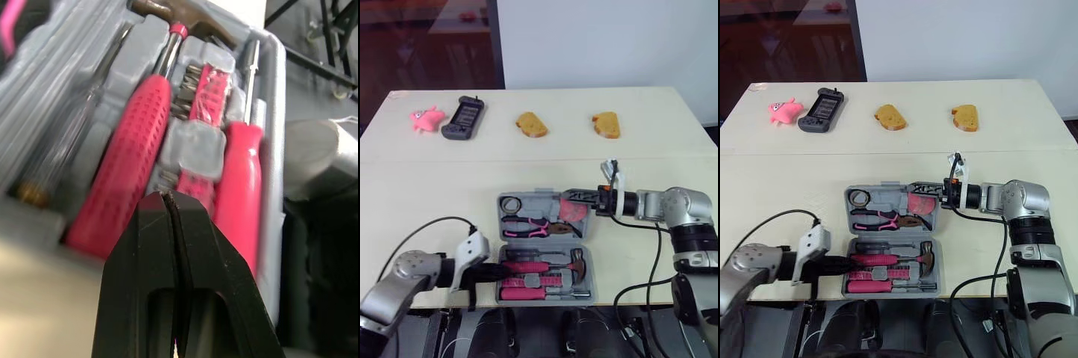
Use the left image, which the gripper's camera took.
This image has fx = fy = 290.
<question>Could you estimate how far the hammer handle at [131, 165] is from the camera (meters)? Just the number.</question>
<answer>0.126</answer>
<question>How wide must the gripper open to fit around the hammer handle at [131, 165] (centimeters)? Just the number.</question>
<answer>2.1</answer>
